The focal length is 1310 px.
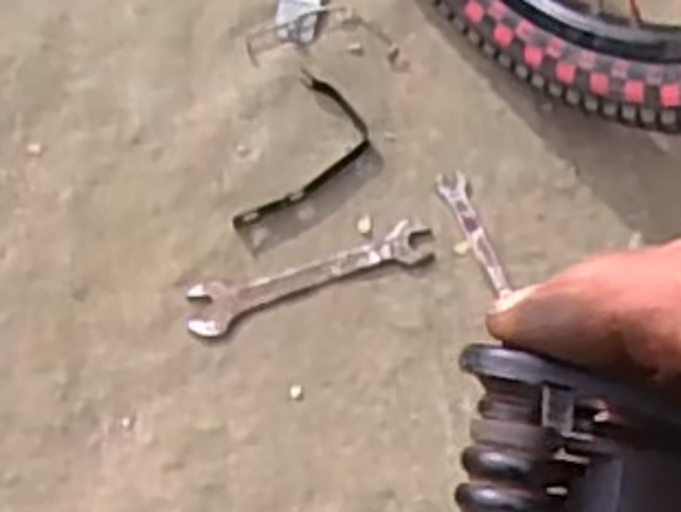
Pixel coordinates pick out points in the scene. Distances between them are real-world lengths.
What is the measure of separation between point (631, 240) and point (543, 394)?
0.608 meters

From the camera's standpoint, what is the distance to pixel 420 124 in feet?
2.671

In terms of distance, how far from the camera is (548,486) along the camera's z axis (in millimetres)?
211

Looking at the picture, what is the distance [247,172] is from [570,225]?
0.649ft

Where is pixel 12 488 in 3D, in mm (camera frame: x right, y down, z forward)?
(-183, 130, 725)

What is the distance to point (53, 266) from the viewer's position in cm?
77.7

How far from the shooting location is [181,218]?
30.91 inches

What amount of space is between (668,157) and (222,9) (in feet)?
0.965

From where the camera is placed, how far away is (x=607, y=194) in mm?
805

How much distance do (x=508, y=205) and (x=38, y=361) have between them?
0.294 meters

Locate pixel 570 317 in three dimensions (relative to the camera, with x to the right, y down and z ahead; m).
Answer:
(0.033, 0.009, 0.190)

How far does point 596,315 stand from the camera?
18.8 centimetres

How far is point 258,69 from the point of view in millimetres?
824

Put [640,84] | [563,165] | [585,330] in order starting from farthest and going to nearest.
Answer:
[563,165] > [640,84] > [585,330]

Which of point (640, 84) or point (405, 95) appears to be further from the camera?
point (405, 95)

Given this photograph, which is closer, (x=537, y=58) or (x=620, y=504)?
(x=620, y=504)

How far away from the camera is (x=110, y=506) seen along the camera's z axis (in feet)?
2.383

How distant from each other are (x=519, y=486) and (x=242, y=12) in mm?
673

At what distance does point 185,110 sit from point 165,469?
0.732 ft

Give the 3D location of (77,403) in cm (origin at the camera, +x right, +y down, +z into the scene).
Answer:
(-15.0, 8.4, 74.6)

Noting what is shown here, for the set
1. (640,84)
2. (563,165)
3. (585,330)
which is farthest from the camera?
(563,165)

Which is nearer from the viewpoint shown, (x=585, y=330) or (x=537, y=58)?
(x=585, y=330)

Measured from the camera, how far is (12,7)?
83.8 centimetres
